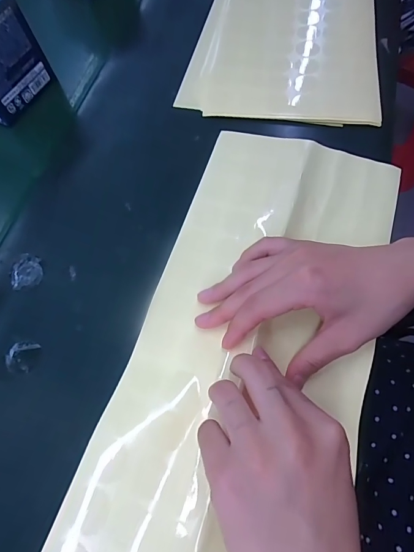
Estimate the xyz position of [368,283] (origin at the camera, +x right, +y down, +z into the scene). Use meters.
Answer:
(0.097, 0.004, 0.211)

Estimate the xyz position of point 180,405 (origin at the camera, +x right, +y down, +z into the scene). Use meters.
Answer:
(-0.018, 0.086, 0.245)

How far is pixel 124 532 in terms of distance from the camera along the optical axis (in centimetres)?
22.1

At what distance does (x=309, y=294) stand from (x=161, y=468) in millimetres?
143

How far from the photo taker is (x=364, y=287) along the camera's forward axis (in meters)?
0.21

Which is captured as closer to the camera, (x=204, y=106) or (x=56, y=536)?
(x=56, y=536)

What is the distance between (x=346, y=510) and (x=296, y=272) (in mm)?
119

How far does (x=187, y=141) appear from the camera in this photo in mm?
332

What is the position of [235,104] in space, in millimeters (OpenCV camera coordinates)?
(28, -167, 333)

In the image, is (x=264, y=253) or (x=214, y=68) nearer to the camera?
(x=264, y=253)

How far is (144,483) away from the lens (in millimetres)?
229

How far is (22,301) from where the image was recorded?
11.13 inches

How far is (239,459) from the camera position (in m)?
0.17

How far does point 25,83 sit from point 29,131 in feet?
0.17

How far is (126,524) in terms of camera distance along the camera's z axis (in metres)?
0.22

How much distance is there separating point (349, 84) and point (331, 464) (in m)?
0.33

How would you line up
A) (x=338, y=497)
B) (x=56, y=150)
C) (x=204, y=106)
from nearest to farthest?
(x=338, y=497)
(x=204, y=106)
(x=56, y=150)

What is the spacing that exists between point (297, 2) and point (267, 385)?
0.43 m

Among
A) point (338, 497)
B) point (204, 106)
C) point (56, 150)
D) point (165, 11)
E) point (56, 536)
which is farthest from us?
point (165, 11)

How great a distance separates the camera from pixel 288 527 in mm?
157

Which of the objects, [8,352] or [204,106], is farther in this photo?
[204,106]

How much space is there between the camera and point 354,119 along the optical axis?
31.7 cm

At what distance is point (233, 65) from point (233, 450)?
0.34 meters
